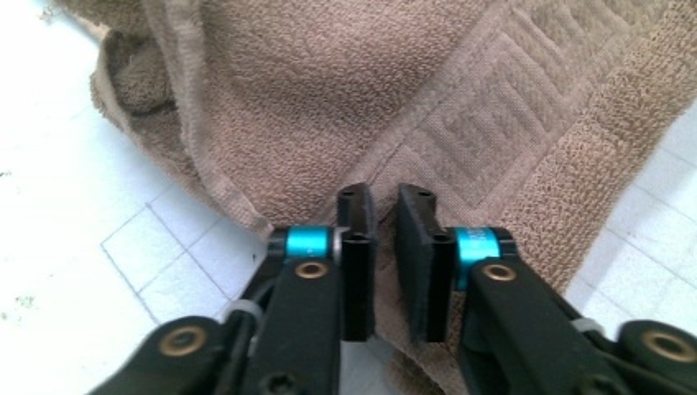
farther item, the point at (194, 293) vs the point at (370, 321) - the point at (194, 293)
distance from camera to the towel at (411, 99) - 12.5cm
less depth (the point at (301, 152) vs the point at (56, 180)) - the point at (301, 152)
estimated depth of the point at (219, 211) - 10.8cm
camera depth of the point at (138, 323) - 11.0cm
